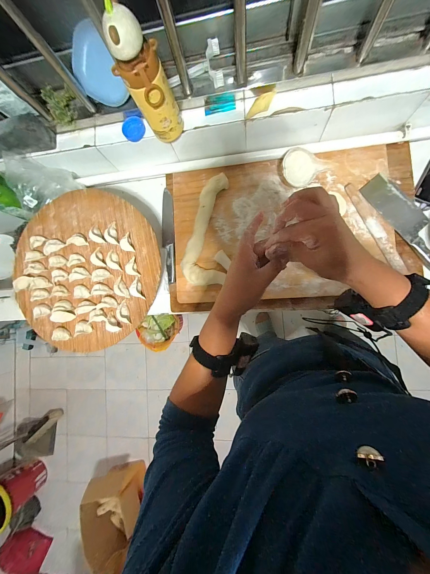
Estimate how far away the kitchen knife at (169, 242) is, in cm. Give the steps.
Opposite edges: (167, 188), (169, 284)
True size across the line of sight ≈ 29.8 cm
Size in pixels = √((169 − 167)² + (284 − 188)²) = 96 px
Focal length ≈ 220 px
Distance from the camera = focal length × true size ÷ size in pixels = 220 × 29.8 ÷ 96 = 68.3 cm
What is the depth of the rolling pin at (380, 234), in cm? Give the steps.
Opposite edges: (350, 183), (402, 273)
True size across the line of sight ≈ 27.1 cm
Size in pixels = √((402 − 350)² + (273 − 183)²) = 104 px
Distance from the camera = focal length × true size ÷ size in pixels = 220 × 27.1 ÷ 104 = 57.3 cm
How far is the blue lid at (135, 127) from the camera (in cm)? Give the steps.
Opposite edges: (133, 115), (133, 142)
True size across the line of sight ≈ 6.9 cm
Size in pixels = 142 − 115 = 27 px
Distance from the camera = focal length × true size ÷ size in pixels = 220 × 6.9 ÷ 27 = 56.2 cm
